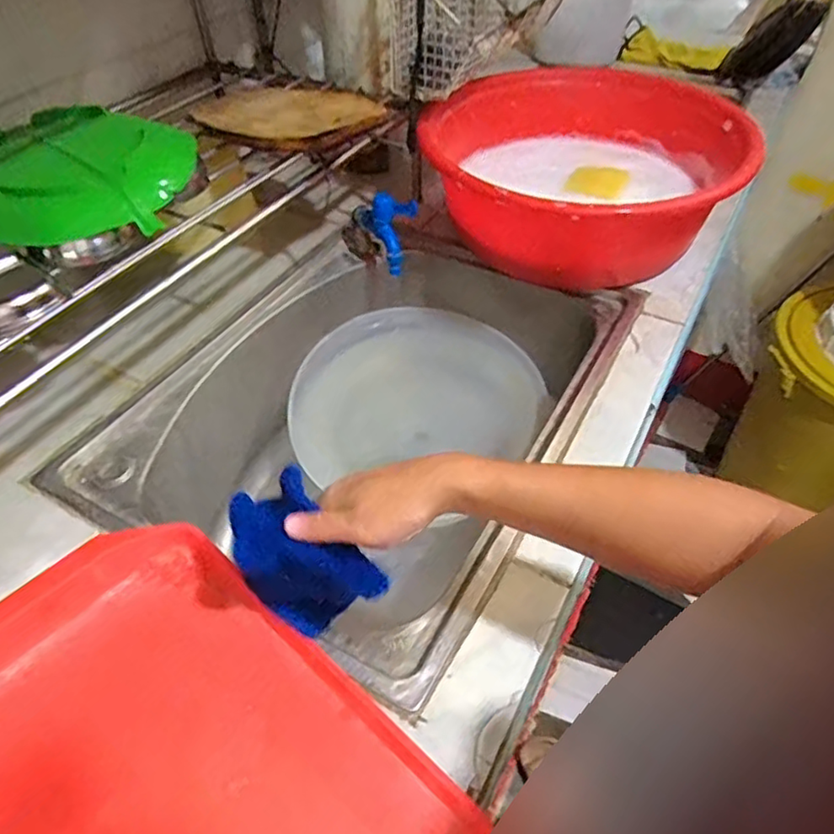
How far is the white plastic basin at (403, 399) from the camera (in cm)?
88.2
